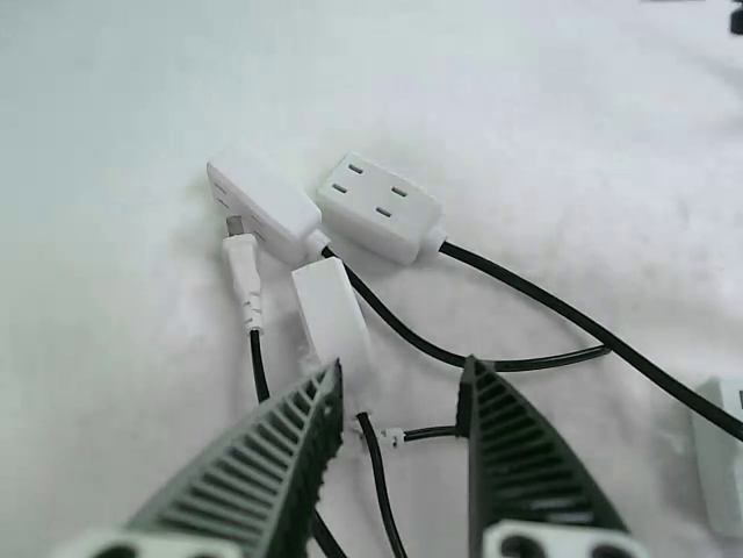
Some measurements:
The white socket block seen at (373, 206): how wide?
Around 1.1 inches, I'd say.

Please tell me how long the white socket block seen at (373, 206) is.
2.0 inches end to end.

